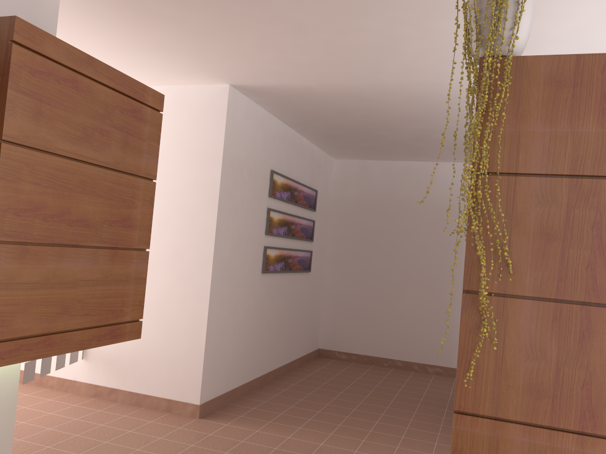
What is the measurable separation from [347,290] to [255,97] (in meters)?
3.14

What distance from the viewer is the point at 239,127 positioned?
4.32m

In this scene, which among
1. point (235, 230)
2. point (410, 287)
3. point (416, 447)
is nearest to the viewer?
point (416, 447)

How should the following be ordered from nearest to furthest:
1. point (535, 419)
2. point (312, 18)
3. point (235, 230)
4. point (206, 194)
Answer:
point (535, 419)
point (312, 18)
point (206, 194)
point (235, 230)

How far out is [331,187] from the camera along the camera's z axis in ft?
22.6

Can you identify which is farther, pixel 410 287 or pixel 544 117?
pixel 410 287

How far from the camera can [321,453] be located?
352 centimetres

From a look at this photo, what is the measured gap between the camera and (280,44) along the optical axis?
323 centimetres

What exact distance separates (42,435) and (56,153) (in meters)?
2.20

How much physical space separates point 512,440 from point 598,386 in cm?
31

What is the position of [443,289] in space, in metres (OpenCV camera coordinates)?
(1.65, 0.74, 6.41)

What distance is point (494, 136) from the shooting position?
183 cm

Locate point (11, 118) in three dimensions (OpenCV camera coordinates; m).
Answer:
(-0.99, -0.37, 1.85)

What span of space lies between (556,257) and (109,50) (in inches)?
120

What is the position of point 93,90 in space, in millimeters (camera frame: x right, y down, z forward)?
(-852, -558, 2221)

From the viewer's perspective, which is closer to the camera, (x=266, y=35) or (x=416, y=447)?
(x=266, y=35)

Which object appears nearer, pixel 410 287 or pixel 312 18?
pixel 312 18

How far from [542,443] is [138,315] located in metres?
1.80

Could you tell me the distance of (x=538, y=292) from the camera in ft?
5.75

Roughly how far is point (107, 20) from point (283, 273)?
3021 millimetres

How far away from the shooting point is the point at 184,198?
4.17 metres

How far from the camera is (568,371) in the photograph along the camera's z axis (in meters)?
1.71

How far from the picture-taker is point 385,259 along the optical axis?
21.8ft
